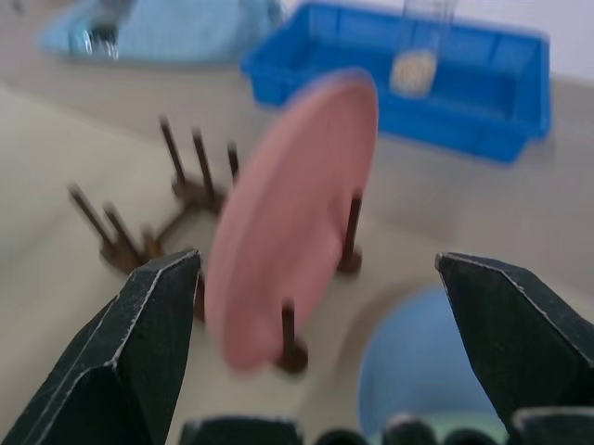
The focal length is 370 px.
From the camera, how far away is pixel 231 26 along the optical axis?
1.708ft

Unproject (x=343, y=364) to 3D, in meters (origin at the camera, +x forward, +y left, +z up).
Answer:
(0.275, -0.039, -0.107)

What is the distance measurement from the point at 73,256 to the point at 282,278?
0.725 ft

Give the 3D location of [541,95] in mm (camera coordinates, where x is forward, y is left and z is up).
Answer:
(401, -276, 141)

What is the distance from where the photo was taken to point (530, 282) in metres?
0.073

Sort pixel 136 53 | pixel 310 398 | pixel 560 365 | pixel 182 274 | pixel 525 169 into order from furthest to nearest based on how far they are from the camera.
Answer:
pixel 136 53
pixel 525 169
pixel 310 398
pixel 182 274
pixel 560 365

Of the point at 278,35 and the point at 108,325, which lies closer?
the point at 108,325

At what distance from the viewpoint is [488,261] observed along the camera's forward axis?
0.084 meters

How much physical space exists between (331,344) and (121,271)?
192mm

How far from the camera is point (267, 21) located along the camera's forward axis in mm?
528

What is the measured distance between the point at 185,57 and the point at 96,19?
0.500 feet

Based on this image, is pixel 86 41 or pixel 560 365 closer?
pixel 560 365

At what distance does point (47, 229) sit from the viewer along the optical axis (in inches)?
13.88

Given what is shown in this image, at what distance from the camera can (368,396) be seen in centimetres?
24.2

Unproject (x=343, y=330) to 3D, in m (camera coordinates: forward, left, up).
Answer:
(0.290, -0.041, -0.086)

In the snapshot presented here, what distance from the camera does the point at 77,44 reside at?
1.765 feet

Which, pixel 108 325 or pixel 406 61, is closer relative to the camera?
pixel 108 325

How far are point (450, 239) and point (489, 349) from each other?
282 millimetres

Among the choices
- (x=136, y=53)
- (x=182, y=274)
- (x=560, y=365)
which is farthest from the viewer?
(x=136, y=53)

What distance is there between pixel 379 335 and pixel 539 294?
0.686 feet

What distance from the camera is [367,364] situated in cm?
25.1

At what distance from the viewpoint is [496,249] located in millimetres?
338

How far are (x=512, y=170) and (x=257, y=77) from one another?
12.45 inches
